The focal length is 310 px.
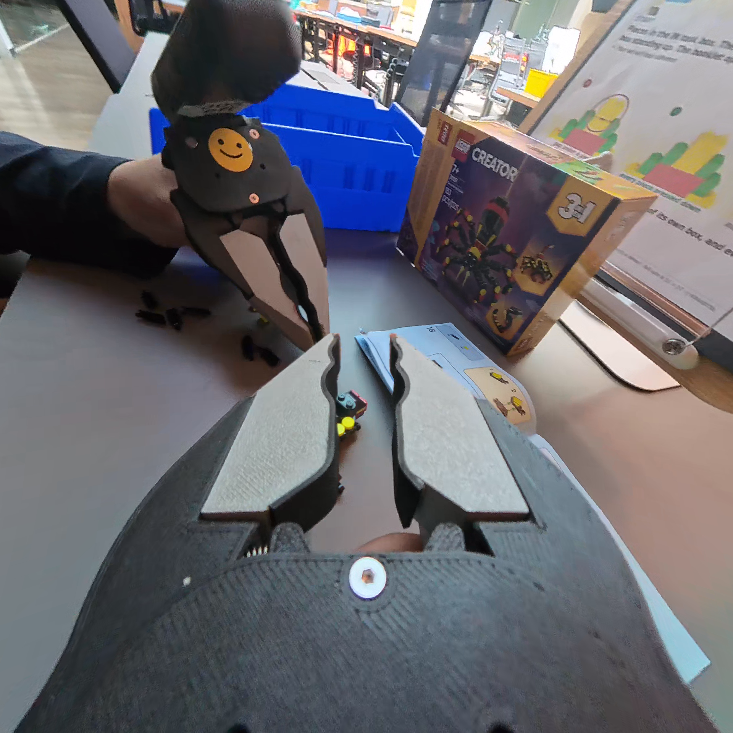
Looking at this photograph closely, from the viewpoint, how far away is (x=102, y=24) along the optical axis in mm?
783

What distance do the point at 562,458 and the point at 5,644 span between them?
309mm

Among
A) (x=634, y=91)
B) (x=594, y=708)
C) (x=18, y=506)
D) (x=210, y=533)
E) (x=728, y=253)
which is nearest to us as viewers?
(x=594, y=708)

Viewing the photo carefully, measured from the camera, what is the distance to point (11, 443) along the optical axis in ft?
0.565

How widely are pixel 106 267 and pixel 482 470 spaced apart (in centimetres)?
35.6

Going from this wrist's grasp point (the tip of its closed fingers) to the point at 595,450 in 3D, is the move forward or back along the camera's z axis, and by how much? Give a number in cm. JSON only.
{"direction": "forward", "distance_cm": 8.0}

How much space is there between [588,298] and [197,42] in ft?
0.993

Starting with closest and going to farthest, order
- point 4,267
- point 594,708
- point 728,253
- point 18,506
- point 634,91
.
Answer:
point 594,708, point 18,506, point 728,253, point 634,91, point 4,267

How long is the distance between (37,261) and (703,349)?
0.532 m

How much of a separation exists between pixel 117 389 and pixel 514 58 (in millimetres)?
6065

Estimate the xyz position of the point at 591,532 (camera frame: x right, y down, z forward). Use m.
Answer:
(0.044, 0.033, 0.060)

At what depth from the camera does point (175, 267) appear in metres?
0.298

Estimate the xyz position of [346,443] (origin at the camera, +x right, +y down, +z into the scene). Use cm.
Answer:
(-1.4, 5.1, 20.5)

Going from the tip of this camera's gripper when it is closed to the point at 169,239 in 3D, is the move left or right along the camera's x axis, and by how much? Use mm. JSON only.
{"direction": "left", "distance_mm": 159}

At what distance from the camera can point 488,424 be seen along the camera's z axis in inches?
3.36

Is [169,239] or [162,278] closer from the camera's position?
[169,239]

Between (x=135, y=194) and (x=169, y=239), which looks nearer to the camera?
(x=135, y=194)

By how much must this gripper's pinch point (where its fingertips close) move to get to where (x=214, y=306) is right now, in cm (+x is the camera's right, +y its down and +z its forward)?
(-13.3, -3.8, 11.6)

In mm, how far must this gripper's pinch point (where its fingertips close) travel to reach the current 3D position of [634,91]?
332

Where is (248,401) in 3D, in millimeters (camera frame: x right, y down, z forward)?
(-36, 11, 93)

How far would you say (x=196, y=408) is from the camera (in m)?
0.204

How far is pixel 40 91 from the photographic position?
275.1 centimetres

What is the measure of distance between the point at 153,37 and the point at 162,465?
184.1 cm

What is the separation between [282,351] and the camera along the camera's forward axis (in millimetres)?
248

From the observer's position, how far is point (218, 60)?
125mm

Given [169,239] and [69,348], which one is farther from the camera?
[169,239]

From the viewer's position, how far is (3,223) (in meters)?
0.248
